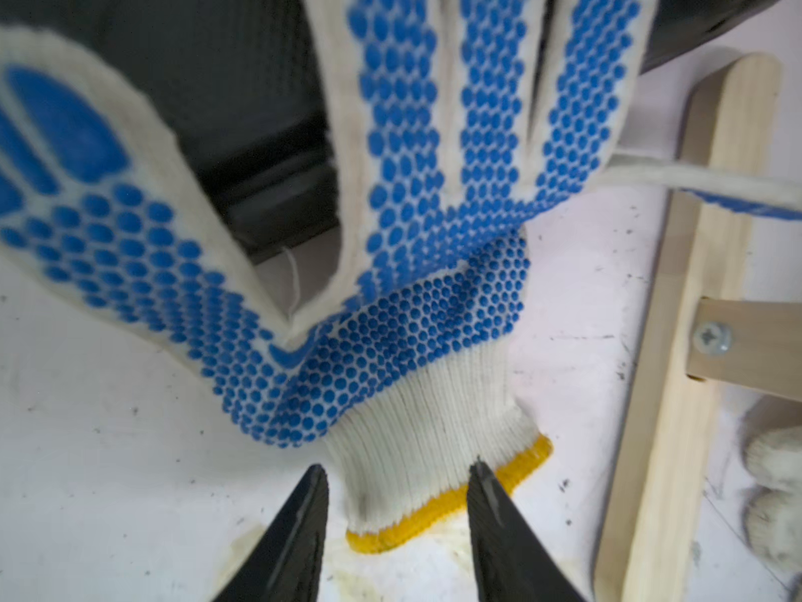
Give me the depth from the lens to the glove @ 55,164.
about 0.044 m
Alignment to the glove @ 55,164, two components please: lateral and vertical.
0.045 m to the left / 0.082 m up
